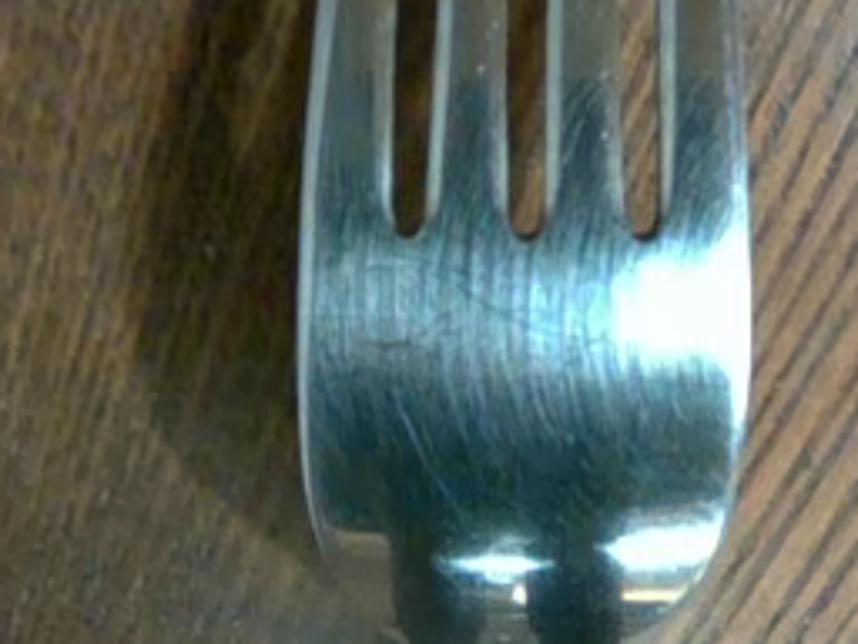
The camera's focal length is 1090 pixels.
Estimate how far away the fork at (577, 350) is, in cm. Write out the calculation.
True size ≈ 2.9 cm
Edge pixels: (299, 350), (749, 350)
Size in the image = 749 - 299 = 450 px
Depth = focal length × true size / size in the image = 1090 × 2.9 / 450 = 7.0 cm
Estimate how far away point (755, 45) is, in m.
0.072
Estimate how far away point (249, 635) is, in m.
0.092
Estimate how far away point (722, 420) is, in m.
0.072
